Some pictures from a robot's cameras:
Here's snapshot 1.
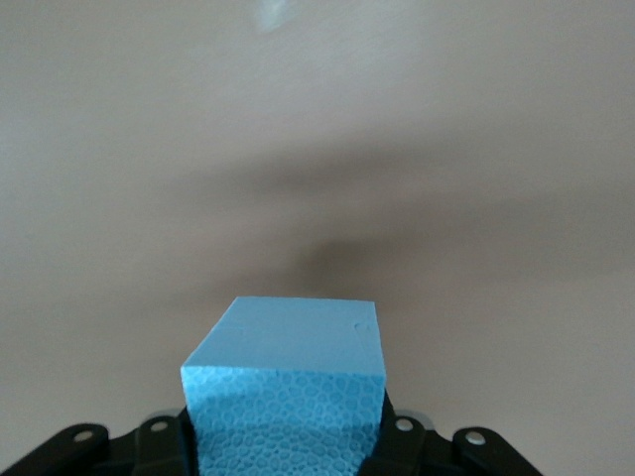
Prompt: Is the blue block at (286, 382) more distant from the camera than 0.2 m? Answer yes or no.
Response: no

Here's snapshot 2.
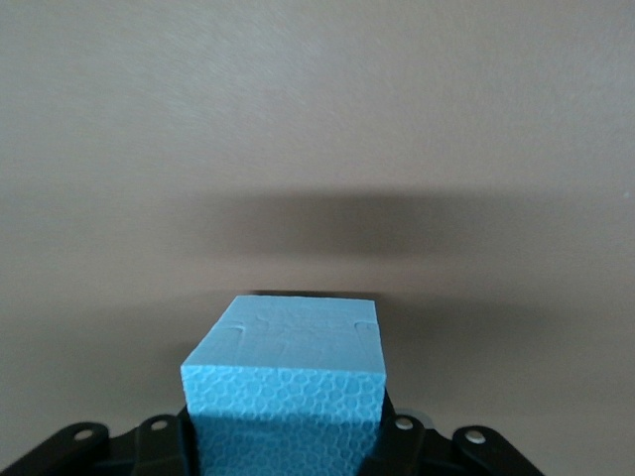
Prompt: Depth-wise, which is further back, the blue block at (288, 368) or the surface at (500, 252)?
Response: surface at (500, 252)

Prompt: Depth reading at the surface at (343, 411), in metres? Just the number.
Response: 0.111

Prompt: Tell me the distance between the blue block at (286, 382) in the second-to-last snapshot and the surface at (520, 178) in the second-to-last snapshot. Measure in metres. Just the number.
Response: 0.223

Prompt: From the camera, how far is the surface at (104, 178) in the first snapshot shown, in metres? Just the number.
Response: 0.267

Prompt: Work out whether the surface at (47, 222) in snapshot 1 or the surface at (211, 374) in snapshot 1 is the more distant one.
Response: surface at (47, 222) in snapshot 1

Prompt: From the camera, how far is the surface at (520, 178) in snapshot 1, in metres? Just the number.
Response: 0.258

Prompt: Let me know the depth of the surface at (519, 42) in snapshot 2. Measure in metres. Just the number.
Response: 0.156

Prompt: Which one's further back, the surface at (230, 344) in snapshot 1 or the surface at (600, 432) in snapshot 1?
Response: surface at (600, 432) in snapshot 1

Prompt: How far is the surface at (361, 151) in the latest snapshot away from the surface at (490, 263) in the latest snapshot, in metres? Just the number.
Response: 0.081

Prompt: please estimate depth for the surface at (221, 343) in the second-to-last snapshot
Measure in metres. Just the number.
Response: 0.127

